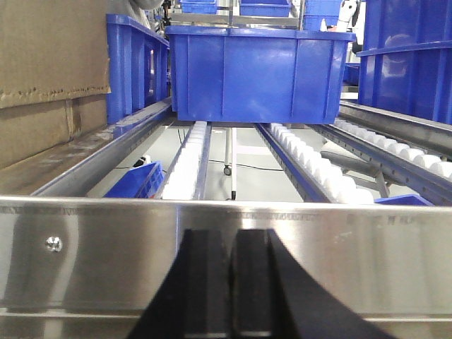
End to end, the box near [234, 74] spans about 0.34 m.
The real-world width of the box near [234, 74] is close to 0.18 m.
As far as I can tell, the box near [234, 74] is 0.68 m from the camera.
